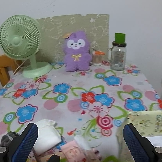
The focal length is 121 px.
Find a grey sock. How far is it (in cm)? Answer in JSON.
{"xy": [9, 137], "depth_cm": 25.3}
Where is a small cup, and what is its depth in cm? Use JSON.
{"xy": [97, 58], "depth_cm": 61.7}
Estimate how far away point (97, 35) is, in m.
0.623
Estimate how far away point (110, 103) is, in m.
0.391
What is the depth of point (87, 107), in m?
0.387
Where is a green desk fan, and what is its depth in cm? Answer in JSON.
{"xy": [20, 44], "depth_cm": 43.7}
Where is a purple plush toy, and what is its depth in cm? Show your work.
Pixel: (76, 52)
Endpoints: (64, 51), (89, 50)
Apparent size = sqrt((89 - 64)^2 + (51 - 50)^2) = 25 px
Actual size: about 12.7 cm
Depth = focal length * actual size / apparent size = 121 * 12.7 / 25 = 61.5 cm
